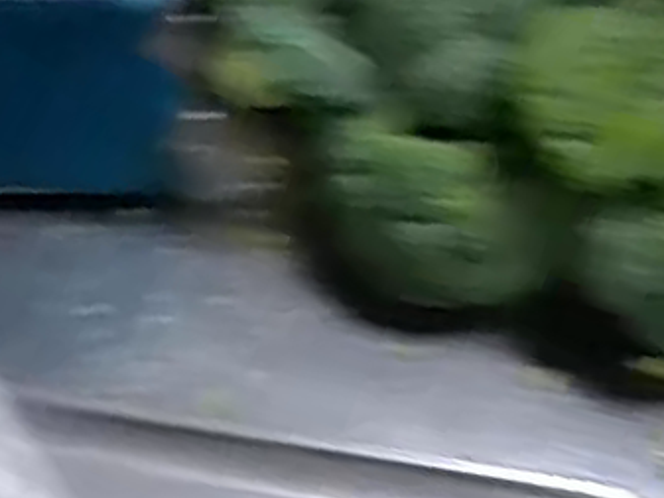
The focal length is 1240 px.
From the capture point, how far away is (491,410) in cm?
63.5

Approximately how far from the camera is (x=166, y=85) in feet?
2.132

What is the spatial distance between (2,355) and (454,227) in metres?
0.245

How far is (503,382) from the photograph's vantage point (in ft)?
2.087

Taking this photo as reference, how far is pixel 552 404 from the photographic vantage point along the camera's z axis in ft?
2.076

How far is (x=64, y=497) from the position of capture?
1.509 feet

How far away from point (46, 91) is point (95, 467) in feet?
0.808

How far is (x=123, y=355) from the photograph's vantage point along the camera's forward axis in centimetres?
63.7

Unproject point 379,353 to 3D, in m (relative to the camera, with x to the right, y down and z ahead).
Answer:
(0.024, 0.054, 0.639)

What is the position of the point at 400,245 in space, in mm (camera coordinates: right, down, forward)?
(33, -1, 615)

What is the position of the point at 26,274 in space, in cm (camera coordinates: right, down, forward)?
(-16.5, 1.4, 65.7)

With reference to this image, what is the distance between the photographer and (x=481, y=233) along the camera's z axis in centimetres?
60.4

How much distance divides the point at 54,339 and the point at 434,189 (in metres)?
0.213

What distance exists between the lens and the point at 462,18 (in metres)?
0.572

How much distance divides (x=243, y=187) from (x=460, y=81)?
167 mm

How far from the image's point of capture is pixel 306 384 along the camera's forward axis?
634 mm

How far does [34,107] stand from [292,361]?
191 millimetres

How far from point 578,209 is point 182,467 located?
0.226 meters
